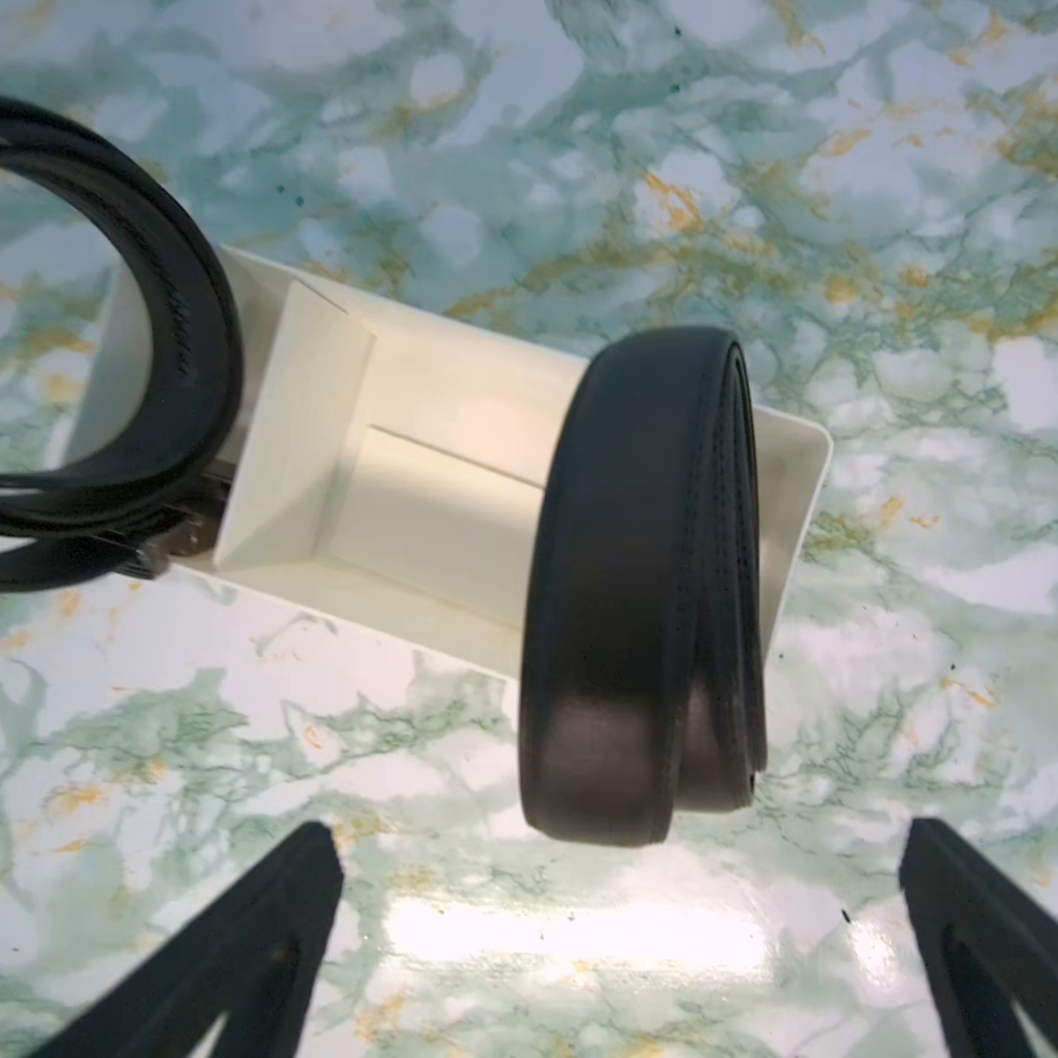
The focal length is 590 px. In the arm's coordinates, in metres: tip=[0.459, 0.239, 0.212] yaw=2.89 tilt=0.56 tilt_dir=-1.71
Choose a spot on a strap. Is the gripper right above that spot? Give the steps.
Strap: at (639, 666)
Spot straight below the gripper: (618, 787)
Offset right in the picture ~ 0.005 m
Offset up in the picture ~ 0.025 m
Picture right, in the arm's axes = (cos(yaw), sin(yaw)) = (cos(2.89), sin(2.89)) = (-0.969, 0.249)
Picture up, in the arm's axes = (-sin(yaw), cos(yaw)) = (-0.249, -0.969)
Move = offset right * picture right + offset up * picture up = 0.005 * (-0.969, 0.249) + 0.025 * (-0.249, -0.969) = (-0.011, -0.023) m
Goal = tip + move = (0.459, 0.239) + (-0.011, -0.023) = (0.448, 0.216) m
Distance to move = sqrt((-0.011)**2 + (-0.023)**2) = 0.025 m
Lined up (within 0.02 m)? 0.025 >= 0.02, so no
